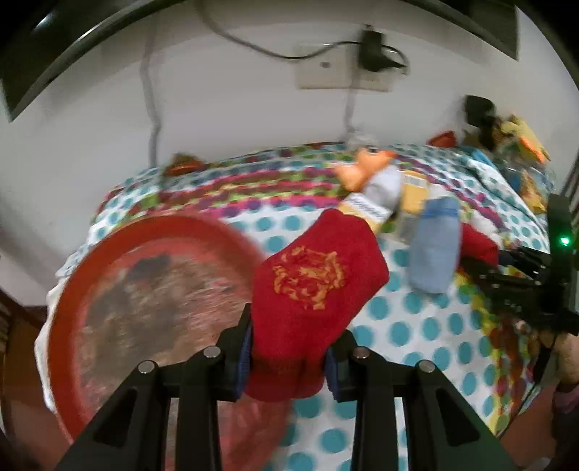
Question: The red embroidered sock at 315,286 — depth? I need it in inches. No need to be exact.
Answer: ~3 inches

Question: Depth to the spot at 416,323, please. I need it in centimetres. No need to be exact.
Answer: ~18 centimetres

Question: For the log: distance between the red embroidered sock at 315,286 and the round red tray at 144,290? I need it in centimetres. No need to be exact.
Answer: ~23 centimetres

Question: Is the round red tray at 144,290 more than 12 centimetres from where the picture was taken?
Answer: Yes

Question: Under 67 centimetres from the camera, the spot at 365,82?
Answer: Yes

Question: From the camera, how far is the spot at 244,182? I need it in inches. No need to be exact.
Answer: ~13 inches

